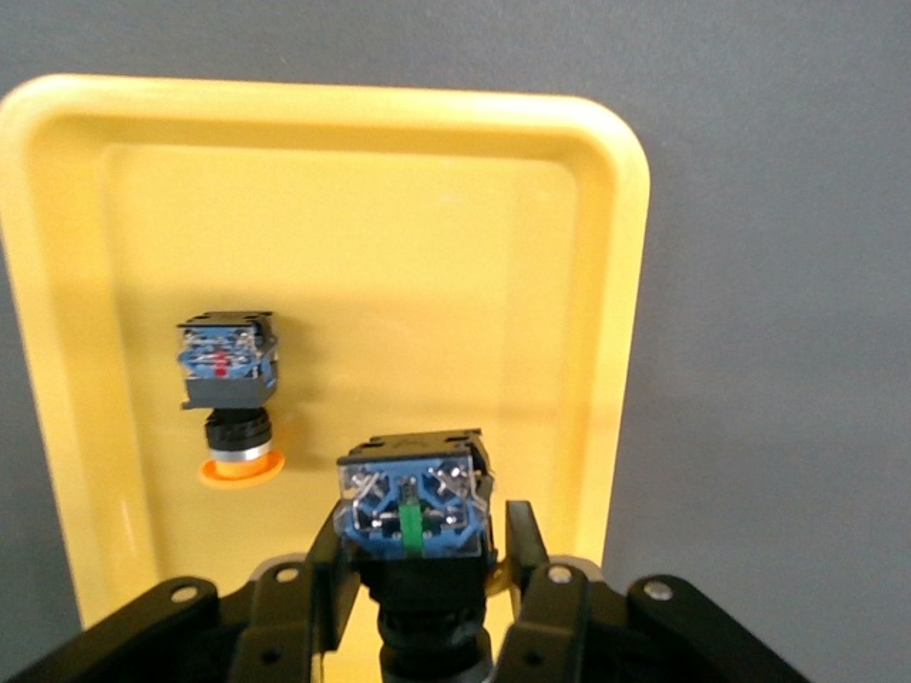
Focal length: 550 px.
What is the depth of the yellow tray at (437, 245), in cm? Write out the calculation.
Physical size ≈ 27.0 cm
Opposite edges: (27, 355), (637, 277)
Size in the image = √((637 - 27)² + (355 - 277)²) = 615 px
Depth = focal length × physical size / size in the image = 550 × 27.0 / 615 = 24.1 cm
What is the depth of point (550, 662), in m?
0.084
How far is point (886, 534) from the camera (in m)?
0.309
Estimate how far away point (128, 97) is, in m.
0.212
